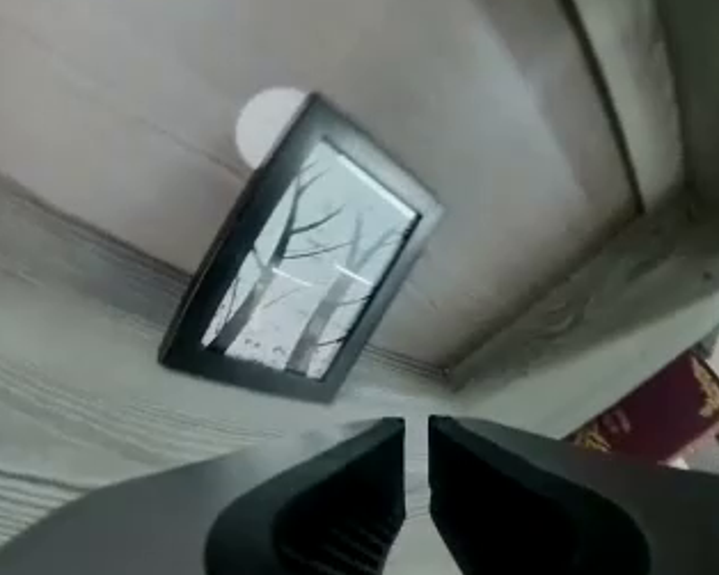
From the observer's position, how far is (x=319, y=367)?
0.726 ft

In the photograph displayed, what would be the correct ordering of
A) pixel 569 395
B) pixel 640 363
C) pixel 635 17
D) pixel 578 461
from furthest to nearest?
pixel 569 395 > pixel 640 363 > pixel 635 17 > pixel 578 461

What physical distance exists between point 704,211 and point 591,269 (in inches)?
5.02

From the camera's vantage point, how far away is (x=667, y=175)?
22.7 cm

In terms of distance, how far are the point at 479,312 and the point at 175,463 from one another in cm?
28.0

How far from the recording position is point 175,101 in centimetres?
15.2

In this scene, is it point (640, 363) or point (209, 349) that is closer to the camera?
point (209, 349)

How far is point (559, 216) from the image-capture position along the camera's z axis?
0.259 m

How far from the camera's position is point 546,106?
0.603ft

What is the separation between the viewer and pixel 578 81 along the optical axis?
172 mm

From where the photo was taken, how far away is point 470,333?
1.159 ft

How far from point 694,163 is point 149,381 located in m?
0.425

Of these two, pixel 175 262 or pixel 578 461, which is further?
pixel 175 262

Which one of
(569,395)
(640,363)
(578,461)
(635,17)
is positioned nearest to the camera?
(578,461)

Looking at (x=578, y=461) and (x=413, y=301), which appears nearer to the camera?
(x=578, y=461)

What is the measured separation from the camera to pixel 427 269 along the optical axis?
0.271 m

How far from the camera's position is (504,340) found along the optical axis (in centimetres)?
35.5

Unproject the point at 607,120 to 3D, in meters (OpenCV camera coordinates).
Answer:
(0.182, -0.122, 0.196)

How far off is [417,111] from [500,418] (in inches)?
11.80

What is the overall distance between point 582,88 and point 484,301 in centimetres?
20.8

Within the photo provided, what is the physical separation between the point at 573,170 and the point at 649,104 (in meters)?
0.078

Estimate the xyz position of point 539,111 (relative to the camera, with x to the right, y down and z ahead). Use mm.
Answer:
(115, -114, 186)

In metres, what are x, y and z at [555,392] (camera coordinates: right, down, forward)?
(0.182, 0.106, 0.293)
